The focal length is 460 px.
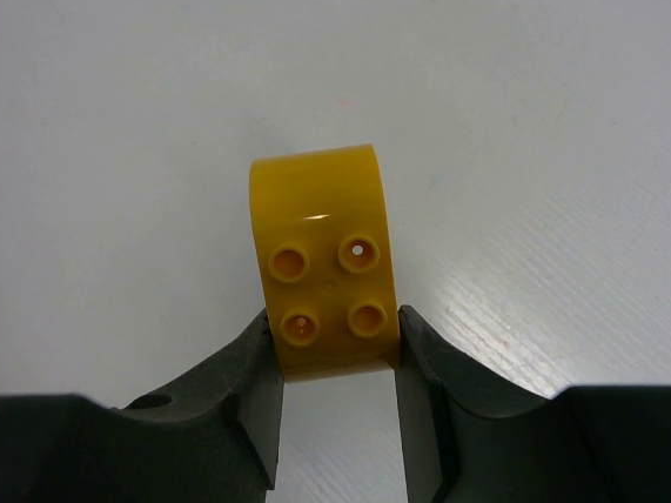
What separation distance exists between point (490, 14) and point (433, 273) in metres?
0.15

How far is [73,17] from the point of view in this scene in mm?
303

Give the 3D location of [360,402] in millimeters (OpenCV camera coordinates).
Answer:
(13, 80, 247)

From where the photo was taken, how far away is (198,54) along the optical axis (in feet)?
0.94

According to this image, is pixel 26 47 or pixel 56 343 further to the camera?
pixel 26 47

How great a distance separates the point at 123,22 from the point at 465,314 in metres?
0.28

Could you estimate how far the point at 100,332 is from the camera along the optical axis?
0.28 metres

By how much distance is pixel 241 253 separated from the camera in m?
0.27

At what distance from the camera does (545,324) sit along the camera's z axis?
23.6 cm

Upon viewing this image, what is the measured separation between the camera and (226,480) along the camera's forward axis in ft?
0.22

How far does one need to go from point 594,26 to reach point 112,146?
29.1 centimetres

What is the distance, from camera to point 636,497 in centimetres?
3.1

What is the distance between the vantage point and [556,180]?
24.3 cm

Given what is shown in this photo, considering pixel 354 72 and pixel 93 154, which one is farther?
pixel 93 154

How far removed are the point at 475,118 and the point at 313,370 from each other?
18.9cm

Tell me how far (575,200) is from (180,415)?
0.773 feet

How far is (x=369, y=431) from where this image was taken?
0.24m

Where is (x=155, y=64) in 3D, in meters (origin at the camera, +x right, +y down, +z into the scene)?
(-0.113, -0.118, 0.289)

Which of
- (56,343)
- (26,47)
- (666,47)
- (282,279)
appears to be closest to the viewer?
(282,279)

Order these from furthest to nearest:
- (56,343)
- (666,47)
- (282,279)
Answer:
(56,343) → (666,47) → (282,279)

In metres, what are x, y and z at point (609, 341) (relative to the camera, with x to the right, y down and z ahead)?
(0.139, 0.046, 0.231)

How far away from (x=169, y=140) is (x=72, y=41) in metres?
0.10
